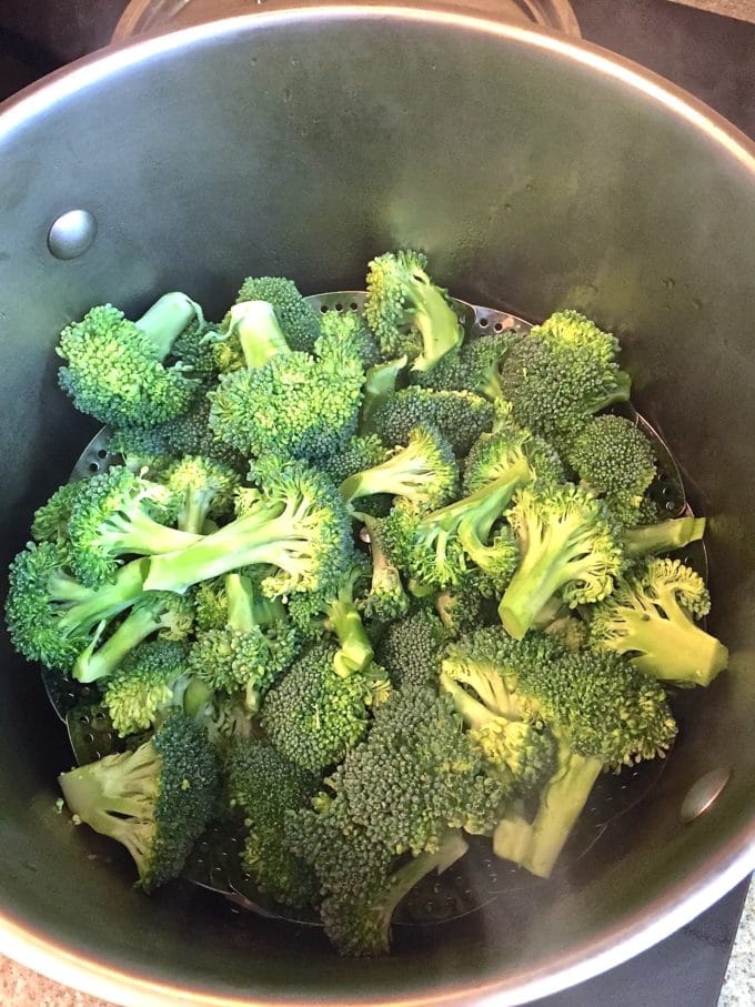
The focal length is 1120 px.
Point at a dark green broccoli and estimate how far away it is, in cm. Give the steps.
Location: (574, 716)
Opposite edges: (536, 634), (550, 872)
Size in pixels = sqrt((550 - 536)^2 + (872 - 634)^2) = 238 px
True size ≈ 7.3 cm
Distance = focal length * true size / size in pixels = 1120 * 7.3 / 238 = 34.4 cm
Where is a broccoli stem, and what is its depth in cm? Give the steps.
Location: (235, 550)
Opposite edges: (147, 578), (298, 530)
Size in pixels = sqrt((298 - 147)^2 + (578 - 530)^2) = 158 px
True size ≈ 5.1 cm
Distance = focal length * true size / size in pixels = 1120 * 5.1 / 158 = 36.2 cm
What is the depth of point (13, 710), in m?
0.366
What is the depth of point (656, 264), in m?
0.377
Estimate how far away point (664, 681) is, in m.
0.357
